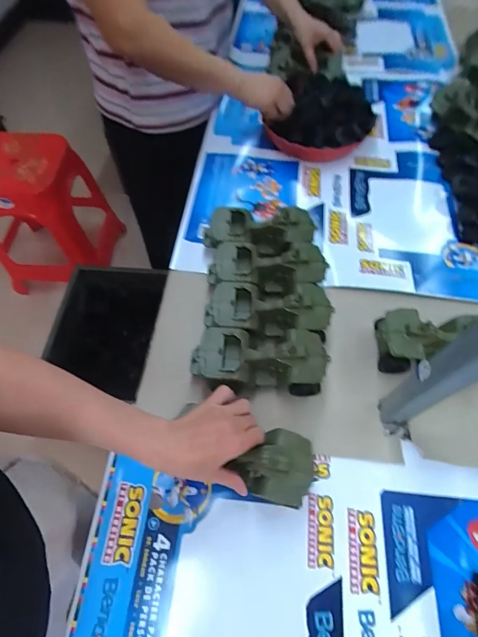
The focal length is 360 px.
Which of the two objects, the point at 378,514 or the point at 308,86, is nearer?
the point at 378,514

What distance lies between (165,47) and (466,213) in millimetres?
607

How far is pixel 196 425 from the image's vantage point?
0.38 meters

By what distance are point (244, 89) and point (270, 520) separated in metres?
0.72

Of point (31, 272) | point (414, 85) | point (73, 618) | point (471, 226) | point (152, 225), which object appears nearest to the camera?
point (73, 618)

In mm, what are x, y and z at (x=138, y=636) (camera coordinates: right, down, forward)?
(-110, 348, 396)

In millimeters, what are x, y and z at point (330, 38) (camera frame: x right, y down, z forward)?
(230, -703, 908)

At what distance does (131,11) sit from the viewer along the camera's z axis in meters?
0.49

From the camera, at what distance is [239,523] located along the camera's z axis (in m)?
0.45

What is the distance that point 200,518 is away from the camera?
0.45 meters

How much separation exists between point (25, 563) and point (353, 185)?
784mm

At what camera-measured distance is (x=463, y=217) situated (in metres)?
0.69

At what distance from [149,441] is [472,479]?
41.3 centimetres

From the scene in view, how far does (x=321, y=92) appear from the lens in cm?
79.6

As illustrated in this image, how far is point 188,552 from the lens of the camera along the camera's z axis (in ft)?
1.44

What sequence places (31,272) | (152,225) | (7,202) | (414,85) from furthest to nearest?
(152,225), (31,272), (7,202), (414,85)

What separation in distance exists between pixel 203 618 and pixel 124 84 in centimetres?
90.3

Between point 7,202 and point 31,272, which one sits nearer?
point 7,202

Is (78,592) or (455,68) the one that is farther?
(455,68)

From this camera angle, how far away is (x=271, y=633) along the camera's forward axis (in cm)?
40.5

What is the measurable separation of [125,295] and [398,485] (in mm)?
952

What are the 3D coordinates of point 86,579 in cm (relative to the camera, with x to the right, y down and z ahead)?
(-17.8, 30.5, 42.3)

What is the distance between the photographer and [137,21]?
20.21 inches
